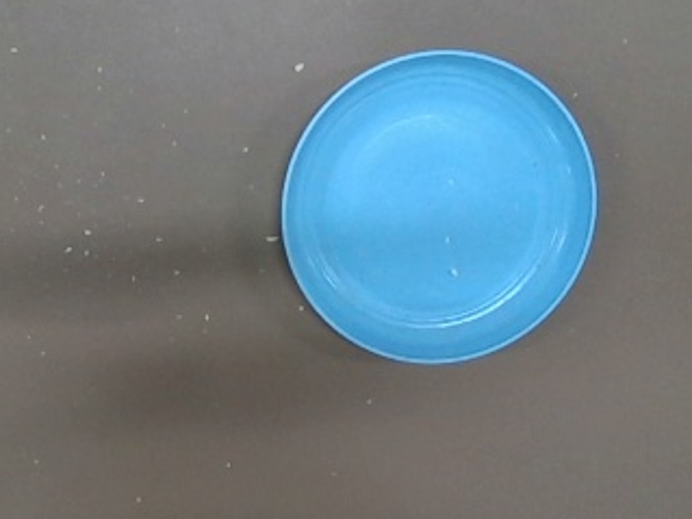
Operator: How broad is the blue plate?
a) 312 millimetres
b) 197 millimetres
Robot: b
